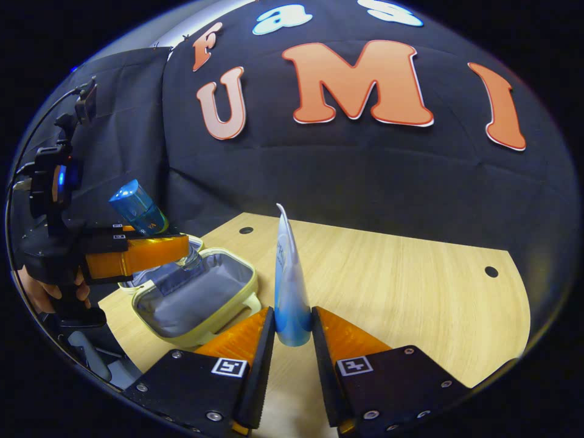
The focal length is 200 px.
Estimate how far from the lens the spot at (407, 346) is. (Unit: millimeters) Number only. 64
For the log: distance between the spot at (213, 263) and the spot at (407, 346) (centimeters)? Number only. 50.1
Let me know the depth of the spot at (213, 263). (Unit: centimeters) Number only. 48.3
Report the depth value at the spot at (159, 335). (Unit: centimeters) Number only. 22.4
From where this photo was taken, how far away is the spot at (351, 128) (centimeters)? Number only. 41.8
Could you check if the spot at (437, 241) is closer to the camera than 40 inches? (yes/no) yes
